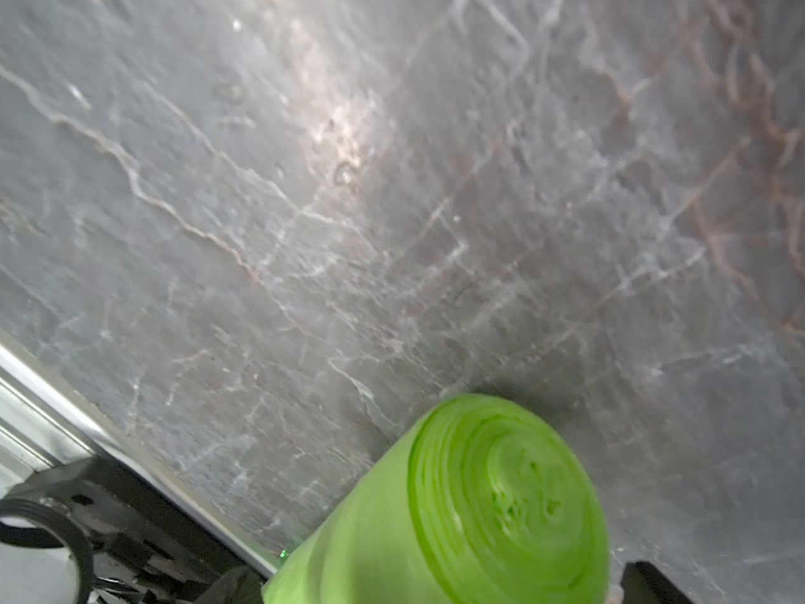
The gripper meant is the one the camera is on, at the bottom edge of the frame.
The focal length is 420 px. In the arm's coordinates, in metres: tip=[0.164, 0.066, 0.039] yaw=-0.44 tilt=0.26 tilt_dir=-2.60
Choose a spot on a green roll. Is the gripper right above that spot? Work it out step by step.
Green roll: pixel (447, 583)
Where the gripper would land: (458, 463)
Error right in the picture: about 0.003 m
Error up in the picture: about 0.029 m (measured in the arm's xy plane; from this camera angle, the point appears below the landing spot)
Picture right, in the arm's axes = (cos(yaw), sin(yaw)) = (cos(-0.44), sin(-0.44)) = (0.905, -0.426)
Picture up, in the arm's axes = (-sin(yaw), cos(yaw)) = (0.426, 0.905)
Move = error right * picture right + error up * picture up = 0.003 * (0.905, -0.426) + 0.029 * (0.426, 0.905) = (0.015, 0.025) m
New position = tip + move = (0.164, 0.066) + (0.015, 0.025) = (0.179, 0.091) m
Length of the move = sqrt(0.015^2 + 0.025^2) = 0.029 m
Lined up (within 0.02 m)? 0.029 >= 0.02, so no
